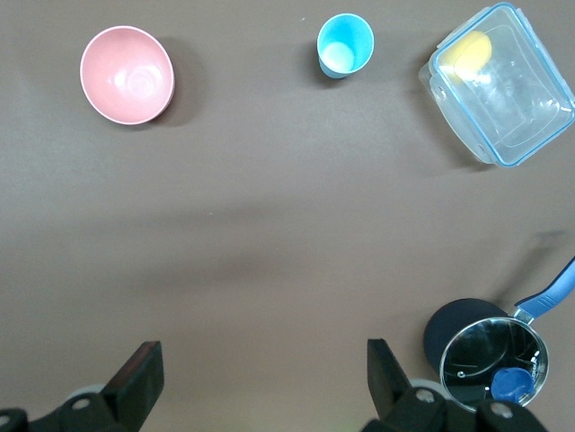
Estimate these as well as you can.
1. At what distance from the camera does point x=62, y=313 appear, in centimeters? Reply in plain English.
The depth of point x=62, y=313 is 62.1 centimeters.
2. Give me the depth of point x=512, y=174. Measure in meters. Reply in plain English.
In this image, the depth of point x=512, y=174 is roughly 0.574 meters.
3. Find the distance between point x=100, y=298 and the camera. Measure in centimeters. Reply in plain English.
The z-distance from the camera to point x=100, y=298 is 61.6 centimeters.
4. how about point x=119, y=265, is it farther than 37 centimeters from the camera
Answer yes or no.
Yes
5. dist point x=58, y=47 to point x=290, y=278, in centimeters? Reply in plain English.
The vector from point x=58, y=47 to point x=290, y=278 has a length of 52.8 centimeters.
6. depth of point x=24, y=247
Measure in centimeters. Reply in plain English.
Relative to the camera, point x=24, y=247 sits at a depth of 59.9 centimeters.
